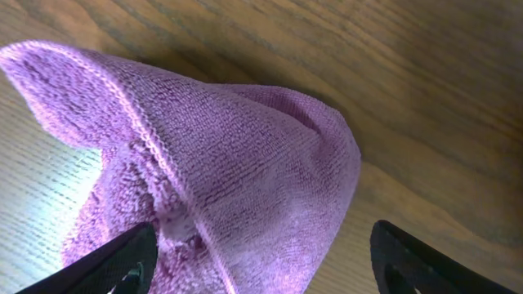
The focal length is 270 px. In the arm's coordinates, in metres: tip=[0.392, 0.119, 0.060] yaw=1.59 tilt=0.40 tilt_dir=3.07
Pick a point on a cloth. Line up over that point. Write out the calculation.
Cloth: at (237, 163)
Spot straight below the gripper: (258, 236)
Offset right in the picture ≈ -0.007 m
Offset up in the picture ≈ 0.027 m
Picture right, in the arm's axes = (cos(yaw), sin(yaw)) = (cos(1.59), sin(1.59)) = (-0.019, 1.000)
Picture up, in the arm's axes = (-sin(yaw), cos(yaw)) = (-1.000, -0.019)
Move = offset right × picture right + offset up × picture up = -0.007 × (-0.019, 1.000) + 0.027 × (-1.000, -0.019) = (-0.027, -0.008) m
Goal = tip + move = (0.392, 0.119) + (-0.027, -0.008) = (0.365, 0.111) m
Length of the move = √((-0.027)² + (-0.008)²) = 0.028 m
Lined up already (within 0.02 m)? 0.028 ≥ 0.02, so no
